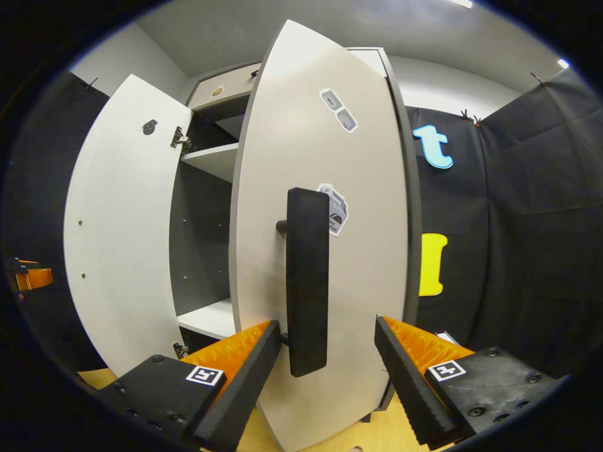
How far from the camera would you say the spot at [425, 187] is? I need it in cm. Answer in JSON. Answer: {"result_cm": 83.8}
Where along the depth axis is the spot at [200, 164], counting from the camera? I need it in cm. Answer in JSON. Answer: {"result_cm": 48.1}
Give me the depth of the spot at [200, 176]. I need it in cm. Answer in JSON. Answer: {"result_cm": 52.3}
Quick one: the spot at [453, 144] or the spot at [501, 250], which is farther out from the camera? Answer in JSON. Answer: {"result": "spot at [453, 144]"}
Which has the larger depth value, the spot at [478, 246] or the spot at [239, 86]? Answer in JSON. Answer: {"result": "spot at [478, 246]"}
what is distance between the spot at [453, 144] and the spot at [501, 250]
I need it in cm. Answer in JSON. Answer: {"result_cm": 64.9}
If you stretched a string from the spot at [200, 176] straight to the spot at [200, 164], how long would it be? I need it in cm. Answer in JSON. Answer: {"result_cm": 5.2}
